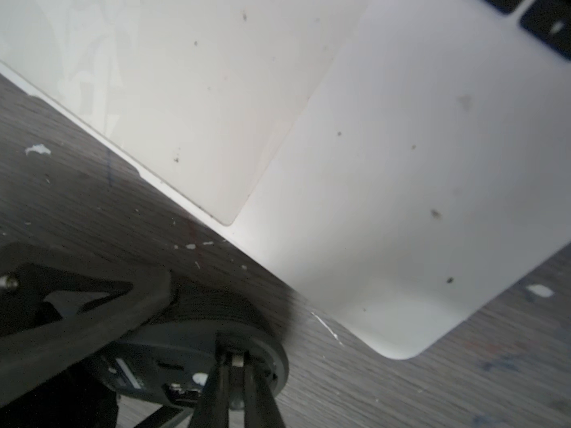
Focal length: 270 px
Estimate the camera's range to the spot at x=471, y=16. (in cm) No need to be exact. Somewhere near 8cm.
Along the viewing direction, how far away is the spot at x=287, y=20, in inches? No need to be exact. About 3in from the camera.
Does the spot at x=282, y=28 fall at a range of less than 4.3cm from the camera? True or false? False.
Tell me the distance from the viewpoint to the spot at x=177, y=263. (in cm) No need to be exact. The depth is 12cm.
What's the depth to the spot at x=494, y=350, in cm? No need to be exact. About 12cm.
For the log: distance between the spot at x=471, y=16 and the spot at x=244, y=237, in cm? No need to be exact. ~9cm
